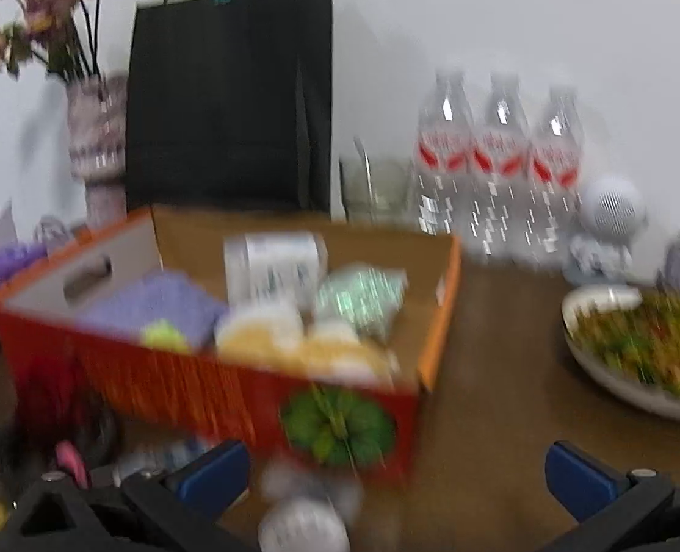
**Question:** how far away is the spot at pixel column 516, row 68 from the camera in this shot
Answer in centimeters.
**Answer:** 47.0

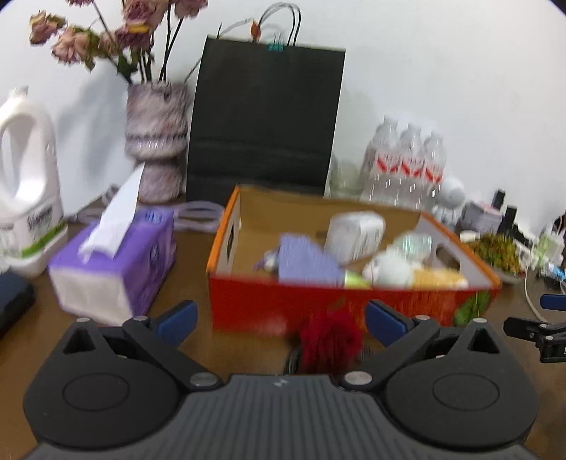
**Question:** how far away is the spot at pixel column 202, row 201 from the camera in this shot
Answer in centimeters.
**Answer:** 46.8

